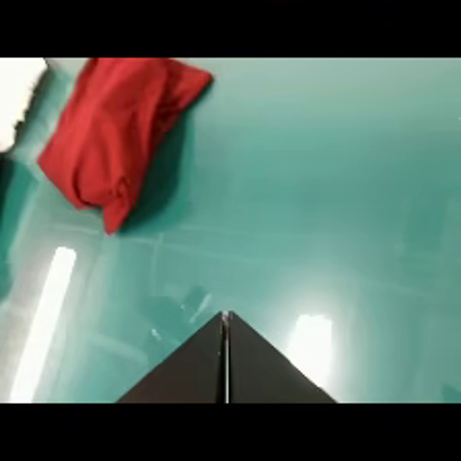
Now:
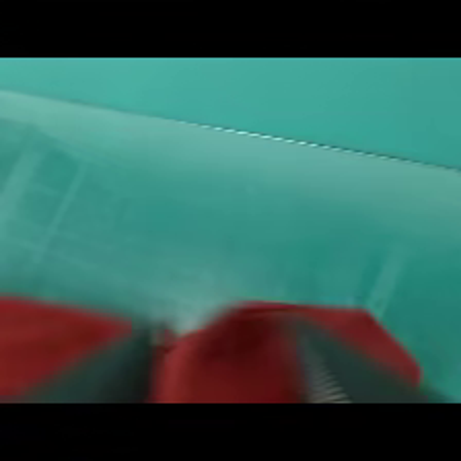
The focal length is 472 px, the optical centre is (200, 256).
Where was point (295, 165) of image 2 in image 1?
out of view
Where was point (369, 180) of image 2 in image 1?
out of view
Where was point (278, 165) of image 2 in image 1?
out of view
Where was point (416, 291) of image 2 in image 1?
out of view
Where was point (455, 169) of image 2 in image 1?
out of view
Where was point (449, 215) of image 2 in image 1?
out of view
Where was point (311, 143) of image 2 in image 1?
out of view
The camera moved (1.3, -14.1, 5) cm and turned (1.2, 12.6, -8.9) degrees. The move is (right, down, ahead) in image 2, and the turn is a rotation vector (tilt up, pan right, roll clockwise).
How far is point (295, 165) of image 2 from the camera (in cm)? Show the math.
In image 1: out of view, so can't triangulate
Depth by eye ≈ 53.0 cm
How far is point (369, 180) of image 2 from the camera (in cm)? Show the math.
In image 1: out of view, so can't triangulate
Depth by eye ≈ 50.3 cm
